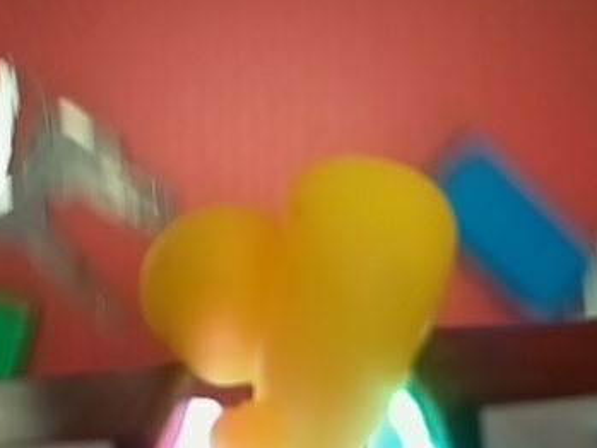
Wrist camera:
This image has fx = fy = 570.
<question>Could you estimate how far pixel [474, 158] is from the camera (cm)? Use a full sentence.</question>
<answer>Pixel [474, 158] lies at roughly 20.4 centimetres from the camera.</answer>
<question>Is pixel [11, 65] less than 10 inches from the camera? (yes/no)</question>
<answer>Yes</answer>
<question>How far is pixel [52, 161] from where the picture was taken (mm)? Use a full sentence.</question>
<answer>The depth of pixel [52, 161] is 194 millimetres.</answer>
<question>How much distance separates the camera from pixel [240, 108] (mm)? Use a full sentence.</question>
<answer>The camera sees pixel [240, 108] at a depth of 201 millimetres.</answer>
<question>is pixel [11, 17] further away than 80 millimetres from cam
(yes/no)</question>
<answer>Yes</answer>
